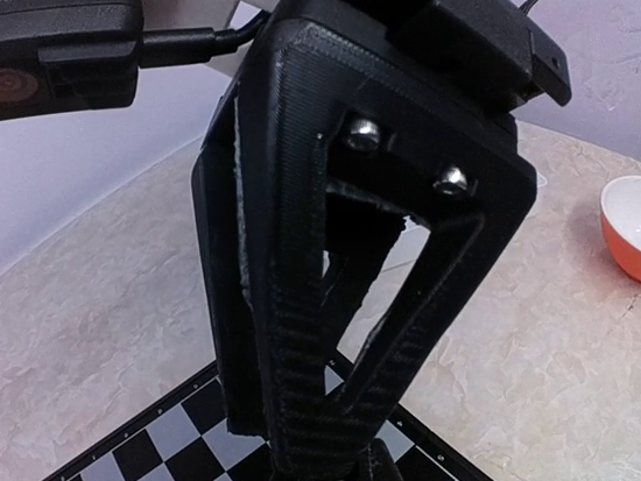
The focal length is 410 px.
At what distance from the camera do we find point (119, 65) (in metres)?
0.074

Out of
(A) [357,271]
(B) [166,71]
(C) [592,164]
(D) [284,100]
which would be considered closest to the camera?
(D) [284,100]

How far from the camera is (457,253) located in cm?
7.7

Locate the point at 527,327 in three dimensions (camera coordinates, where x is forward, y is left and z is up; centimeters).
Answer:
(27.7, -15.4, -6.5)

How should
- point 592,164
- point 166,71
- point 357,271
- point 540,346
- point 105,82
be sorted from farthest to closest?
point 166,71
point 592,164
point 540,346
point 357,271
point 105,82

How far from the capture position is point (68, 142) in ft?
1.644

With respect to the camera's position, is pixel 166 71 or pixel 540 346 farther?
pixel 166 71

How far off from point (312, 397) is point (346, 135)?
4.5cm

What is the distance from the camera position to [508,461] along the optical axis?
0.207m

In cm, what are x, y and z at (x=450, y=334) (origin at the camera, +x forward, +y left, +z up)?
(28.6, -9.5, -6.9)

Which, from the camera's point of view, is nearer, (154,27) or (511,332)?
(154,27)

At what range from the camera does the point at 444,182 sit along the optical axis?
70 mm

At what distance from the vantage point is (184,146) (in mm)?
650

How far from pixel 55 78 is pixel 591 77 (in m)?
0.619

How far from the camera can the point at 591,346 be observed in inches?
9.91

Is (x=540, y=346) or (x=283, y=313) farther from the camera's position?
(x=540, y=346)

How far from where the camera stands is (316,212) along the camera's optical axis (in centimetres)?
6.3

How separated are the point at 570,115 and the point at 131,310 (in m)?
0.629

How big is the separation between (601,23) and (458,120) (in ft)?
1.817

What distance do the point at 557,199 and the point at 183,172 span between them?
1.527 ft

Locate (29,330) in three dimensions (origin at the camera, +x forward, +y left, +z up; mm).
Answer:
(360, 314, -94)

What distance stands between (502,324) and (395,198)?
25.0 centimetres

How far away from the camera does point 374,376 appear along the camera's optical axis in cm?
7.4
